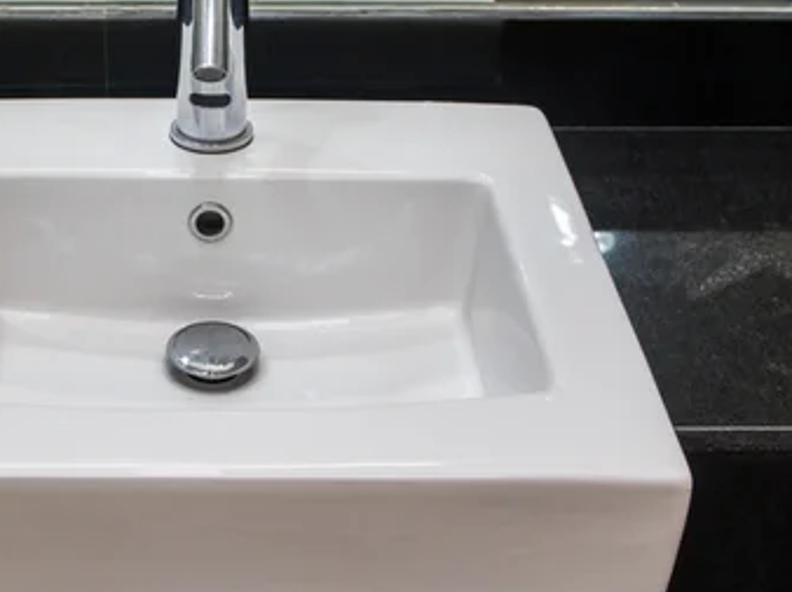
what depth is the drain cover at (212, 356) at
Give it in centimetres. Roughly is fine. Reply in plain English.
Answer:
Looking through the camera, the drain cover at (212, 356) is about 161 centimetres away.
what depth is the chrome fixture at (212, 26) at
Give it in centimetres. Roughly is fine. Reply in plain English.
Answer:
Looking through the camera, the chrome fixture at (212, 26) is about 158 centimetres away.
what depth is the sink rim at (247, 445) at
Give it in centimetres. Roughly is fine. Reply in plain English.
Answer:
Looking through the camera, the sink rim at (247, 445) is about 137 centimetres away.
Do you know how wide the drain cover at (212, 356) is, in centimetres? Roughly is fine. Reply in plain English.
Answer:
The real width of the drain cover at (212, 356) is roughly 6 centimetres.
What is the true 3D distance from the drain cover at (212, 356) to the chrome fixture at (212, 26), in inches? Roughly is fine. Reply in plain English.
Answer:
The direct distance between the drain cover at (212, 356) and the chrome fixture at (212, 26) works out to 9 inches.
